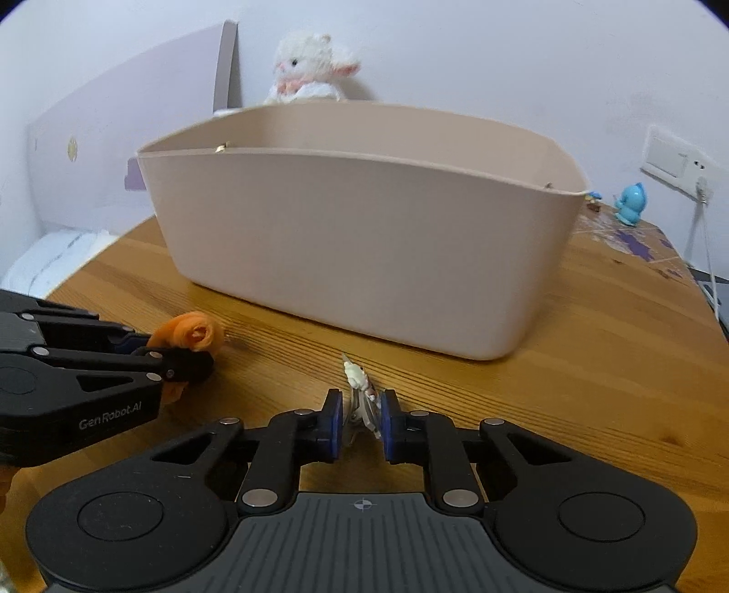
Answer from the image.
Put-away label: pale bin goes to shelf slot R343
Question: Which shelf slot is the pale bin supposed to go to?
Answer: The pale bin is supposed to go to shelf slot R343.

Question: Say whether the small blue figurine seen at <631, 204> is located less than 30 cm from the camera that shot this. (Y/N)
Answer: N.

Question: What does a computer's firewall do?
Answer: Filters network traffic to block unwanted connections

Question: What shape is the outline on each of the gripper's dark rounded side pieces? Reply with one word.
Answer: Oval

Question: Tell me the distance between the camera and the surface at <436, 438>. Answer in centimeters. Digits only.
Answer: 8.4

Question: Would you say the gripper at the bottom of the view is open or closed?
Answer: The gripper looks nearly closed, with only a narrow gap between its fingertips.

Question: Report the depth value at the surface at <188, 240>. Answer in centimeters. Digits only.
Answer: 21.4

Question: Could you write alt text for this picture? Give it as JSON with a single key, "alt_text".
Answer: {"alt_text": "A black robot gripper over a wooden table in front of a large pale bin, with another gripper arm at the left and a white plush toy behind the bin."}

